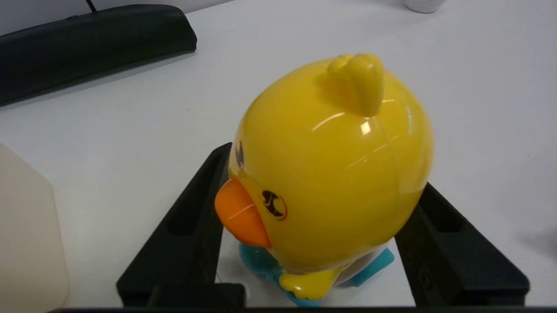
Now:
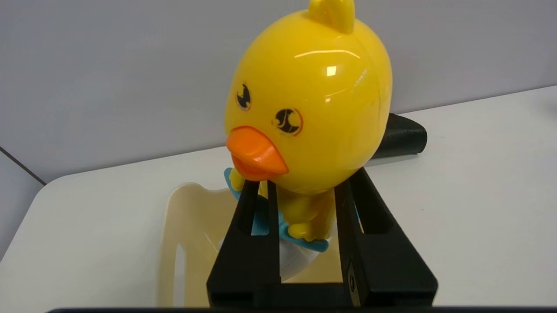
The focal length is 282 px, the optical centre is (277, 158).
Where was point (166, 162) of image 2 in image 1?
out of view
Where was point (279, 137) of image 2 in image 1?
moved
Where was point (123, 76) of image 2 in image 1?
out of view
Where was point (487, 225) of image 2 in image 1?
hidden
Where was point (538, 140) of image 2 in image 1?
[326, 24]
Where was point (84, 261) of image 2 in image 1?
out of view
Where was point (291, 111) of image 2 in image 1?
moved
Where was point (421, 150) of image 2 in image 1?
[195, 50]
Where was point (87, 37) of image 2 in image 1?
out of view
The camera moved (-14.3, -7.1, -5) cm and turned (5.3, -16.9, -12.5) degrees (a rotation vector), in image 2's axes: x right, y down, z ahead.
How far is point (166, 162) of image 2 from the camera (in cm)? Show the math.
Match in image 1: out of view, so can't triangulate
Depth by eye ≈ 36.7 cm
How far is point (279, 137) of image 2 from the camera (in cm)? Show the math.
Match in image 1: it moved, so can't triangulate
Depth by eye ≈ 8.6 cm
